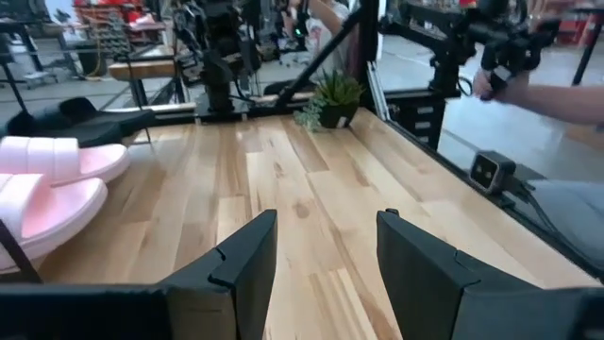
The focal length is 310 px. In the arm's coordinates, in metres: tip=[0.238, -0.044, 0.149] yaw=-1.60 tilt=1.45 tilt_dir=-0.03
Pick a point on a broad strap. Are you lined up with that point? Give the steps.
Broad strap: pixel (36, 155)
Spot straight below the gripper: below the image
Offset right in the image ≈ -0.319 m
Offset up in the image ≈ 0.229 m
Image right, in the arm's axes = (cos(yaw), sin(yaw)) = (cos(-1.60), sin(-1.60)) = (-0.029, -1.000)
Image up, in the arm's axes = (-sin(yaw), cos(yaw)) = (1.000, -0.029)
Move = offset right × image right + offset up × image up = -0.319 × (-0.029, -1.000) + 0.229 × (1.000, -0.029) = (0.238, 0.312) m
Goal = tip + move = (0.238, -0.044) + (0.238, 0.312) = (0.476, 0.268) m
Length of the move = √(0.238² + 0.312²) = 0.392 m
Lined up (within 0.02 m)? 0.392 ≥ 0.02, so no
